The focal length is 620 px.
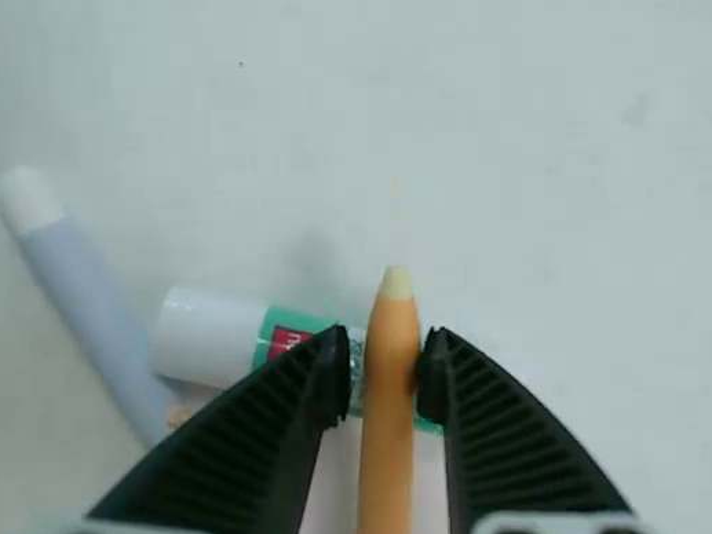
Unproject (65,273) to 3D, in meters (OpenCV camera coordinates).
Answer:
(-0.074, 0.002, 0.162)

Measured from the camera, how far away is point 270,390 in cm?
10.8

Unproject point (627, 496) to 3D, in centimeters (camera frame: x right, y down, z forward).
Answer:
(7.3, 6.2, 16.6)

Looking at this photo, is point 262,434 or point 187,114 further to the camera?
point 187,114

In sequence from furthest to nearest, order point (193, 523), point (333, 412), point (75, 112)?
point (75, 112) > point (333, 412) > point (193, 523)

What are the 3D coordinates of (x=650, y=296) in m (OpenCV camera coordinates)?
(0.079, 0.008, 0.164)

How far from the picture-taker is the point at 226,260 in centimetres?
16.2

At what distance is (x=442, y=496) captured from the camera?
16.3 cm

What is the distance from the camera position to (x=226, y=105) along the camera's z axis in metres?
0.16

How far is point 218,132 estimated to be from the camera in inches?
6.37

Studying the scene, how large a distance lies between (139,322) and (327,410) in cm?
6.6

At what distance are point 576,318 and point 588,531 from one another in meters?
0.10

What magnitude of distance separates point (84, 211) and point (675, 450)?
0.17 metres

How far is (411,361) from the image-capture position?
13.1 cm

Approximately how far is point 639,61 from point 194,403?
0.15 metres

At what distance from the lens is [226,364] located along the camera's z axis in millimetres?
151

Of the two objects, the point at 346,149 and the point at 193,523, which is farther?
the point at 346,149

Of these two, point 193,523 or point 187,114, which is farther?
point 187,114

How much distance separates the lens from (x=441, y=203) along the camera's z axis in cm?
16.3

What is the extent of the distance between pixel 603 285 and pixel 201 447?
0.12 metres

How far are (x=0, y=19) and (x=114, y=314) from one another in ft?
0.26

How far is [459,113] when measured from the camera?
0.533 feet

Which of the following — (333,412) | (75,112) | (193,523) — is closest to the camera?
(193,523)
